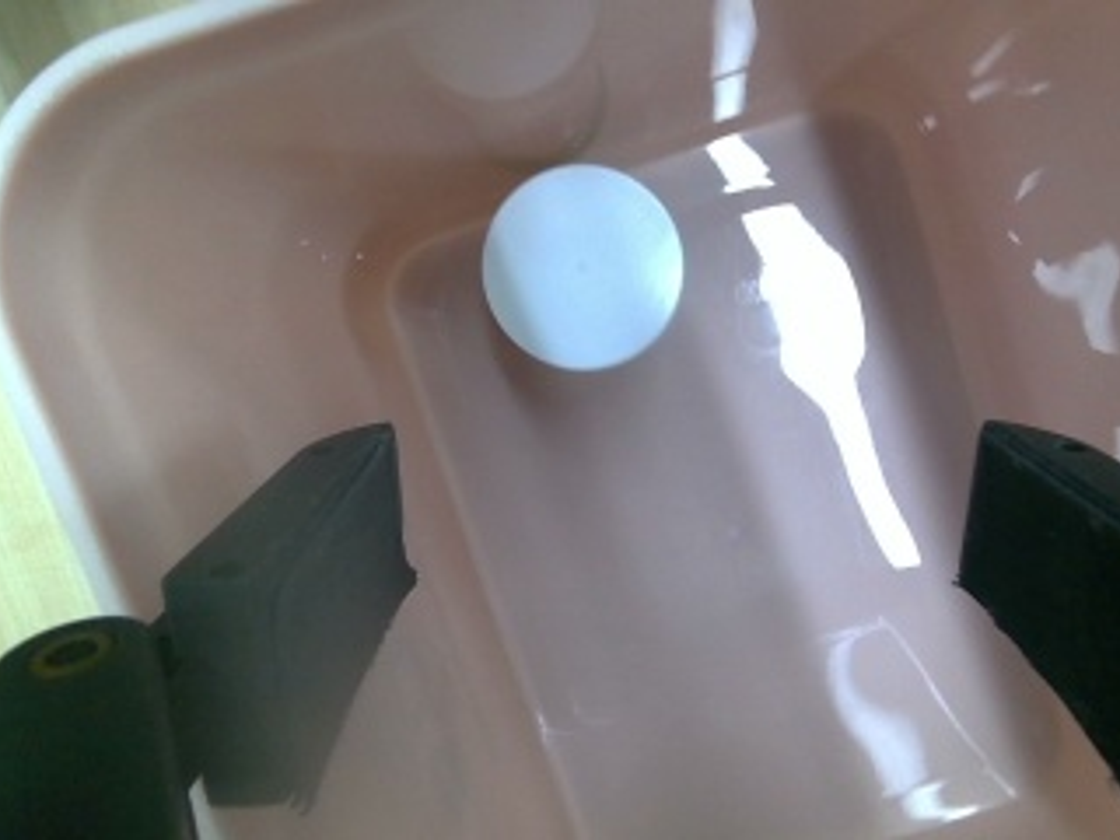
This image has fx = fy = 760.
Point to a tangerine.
The camera can't see the tangerine from here.
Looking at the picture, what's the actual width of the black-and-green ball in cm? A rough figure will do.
I don't see a black-and-green ball.
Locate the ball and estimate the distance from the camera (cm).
x=579, y=264, 15 cm
